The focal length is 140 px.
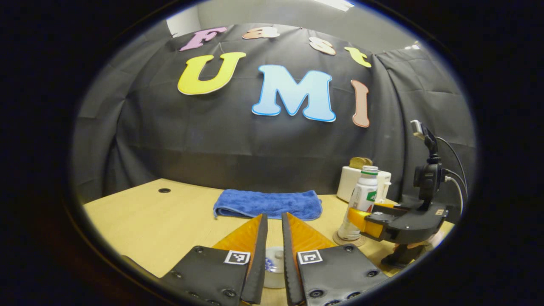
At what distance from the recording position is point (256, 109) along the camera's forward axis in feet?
1.942

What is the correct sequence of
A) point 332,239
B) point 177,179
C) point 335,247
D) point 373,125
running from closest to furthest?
point 335,247 → point 332,239 → point 177,179 → point 373,125

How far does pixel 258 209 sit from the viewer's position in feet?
1.359

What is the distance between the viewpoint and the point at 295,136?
2.032ft

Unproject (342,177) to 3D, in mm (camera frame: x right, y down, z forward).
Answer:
(334, 123, 616)

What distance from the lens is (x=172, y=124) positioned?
523mm

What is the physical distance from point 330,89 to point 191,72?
0.765 meters

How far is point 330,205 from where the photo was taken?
1.715 feet

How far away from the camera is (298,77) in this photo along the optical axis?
0.601 metres

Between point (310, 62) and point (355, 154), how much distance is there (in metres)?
0.660

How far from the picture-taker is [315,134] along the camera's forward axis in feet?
2.062

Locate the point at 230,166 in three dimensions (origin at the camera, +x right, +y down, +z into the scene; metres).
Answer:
(-0.205, 0.054, 0.605)

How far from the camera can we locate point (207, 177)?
23.78 inches

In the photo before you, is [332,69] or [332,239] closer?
[332,239]

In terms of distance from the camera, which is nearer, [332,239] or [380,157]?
[332,239]

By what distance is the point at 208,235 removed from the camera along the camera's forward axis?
257 millimetres

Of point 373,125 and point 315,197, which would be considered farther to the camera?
point 373,125

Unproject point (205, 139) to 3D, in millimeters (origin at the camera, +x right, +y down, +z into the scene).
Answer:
(-323, -88, 571)

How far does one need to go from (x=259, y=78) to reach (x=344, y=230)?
76.9 centimetres

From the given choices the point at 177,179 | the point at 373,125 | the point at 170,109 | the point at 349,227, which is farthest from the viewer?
the point at 373,125

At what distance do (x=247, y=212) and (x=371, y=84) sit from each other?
113.2 cm

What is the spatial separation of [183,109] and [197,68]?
0.290 metres

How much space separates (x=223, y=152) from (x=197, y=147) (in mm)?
132
